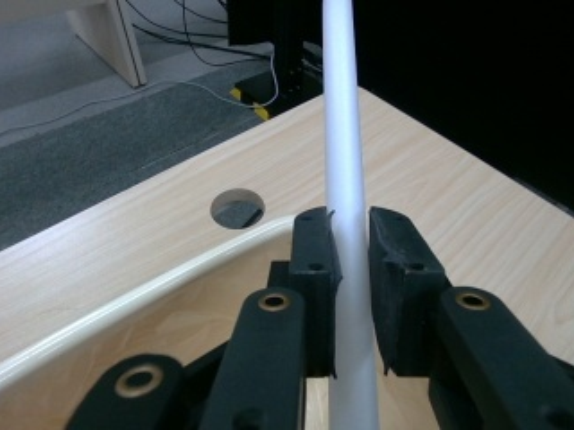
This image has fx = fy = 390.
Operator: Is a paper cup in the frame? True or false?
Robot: false
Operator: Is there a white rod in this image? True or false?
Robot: true
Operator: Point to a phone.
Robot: I can't find the phone in this picture.
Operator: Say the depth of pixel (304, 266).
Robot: The range from the camera to pixel (304, 266) is 7.9 cm.
